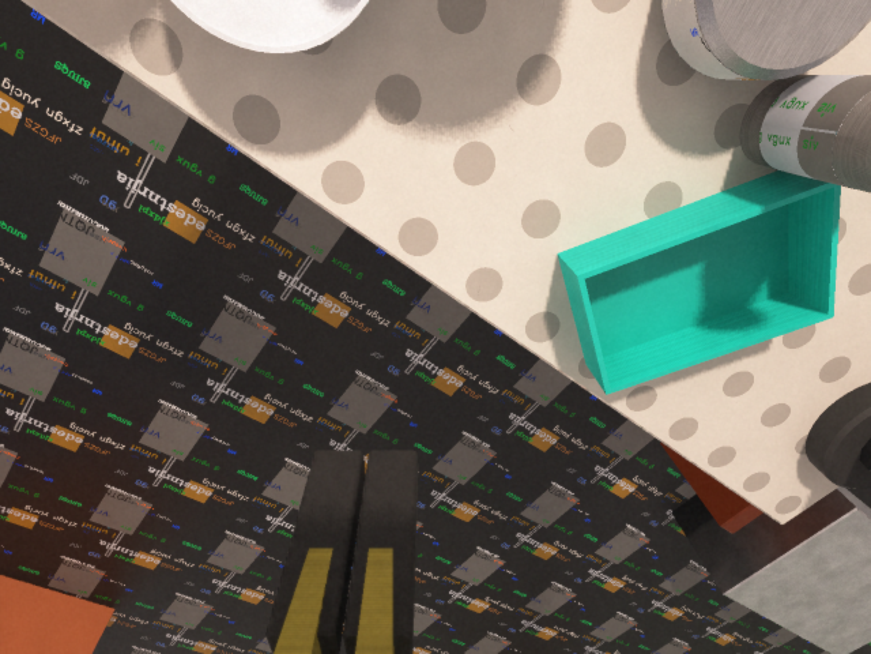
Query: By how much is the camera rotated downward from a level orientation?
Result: 61°
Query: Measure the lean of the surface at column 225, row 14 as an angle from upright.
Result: 31°
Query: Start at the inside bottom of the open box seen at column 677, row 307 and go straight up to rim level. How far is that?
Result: 3.0 centimeters
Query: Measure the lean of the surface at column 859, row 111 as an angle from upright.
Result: 0°
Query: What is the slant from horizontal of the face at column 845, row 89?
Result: 90°
